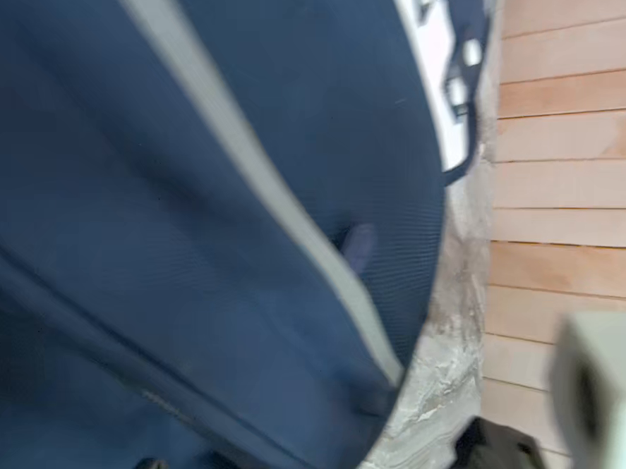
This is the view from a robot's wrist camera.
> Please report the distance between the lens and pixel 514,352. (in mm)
739 mm
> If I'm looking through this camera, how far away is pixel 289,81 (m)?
0.134 m
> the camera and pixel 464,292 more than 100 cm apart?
No
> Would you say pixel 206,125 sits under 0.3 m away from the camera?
Yes
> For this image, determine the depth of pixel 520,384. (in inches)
28.8 in
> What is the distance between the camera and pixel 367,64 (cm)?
16.4 cm
